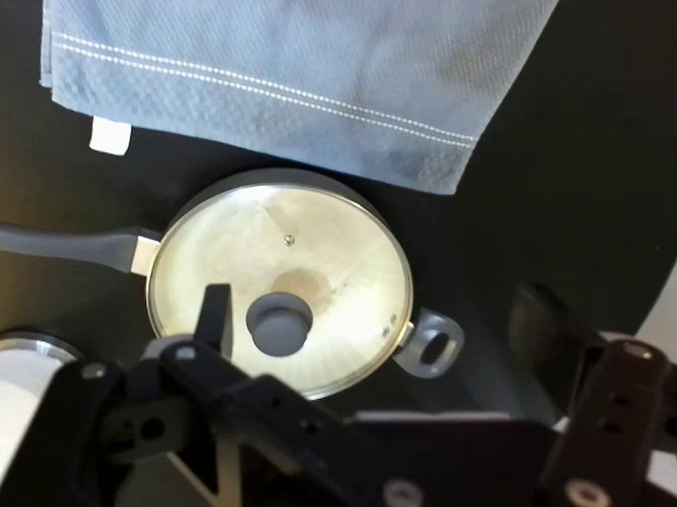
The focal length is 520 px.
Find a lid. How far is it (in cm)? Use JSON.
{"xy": [276, 238], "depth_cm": 53.2}
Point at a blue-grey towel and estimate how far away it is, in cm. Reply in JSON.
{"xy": [354, 86], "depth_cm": 49.9}
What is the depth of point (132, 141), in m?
0.524
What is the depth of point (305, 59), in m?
0.485
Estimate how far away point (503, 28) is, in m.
0.471
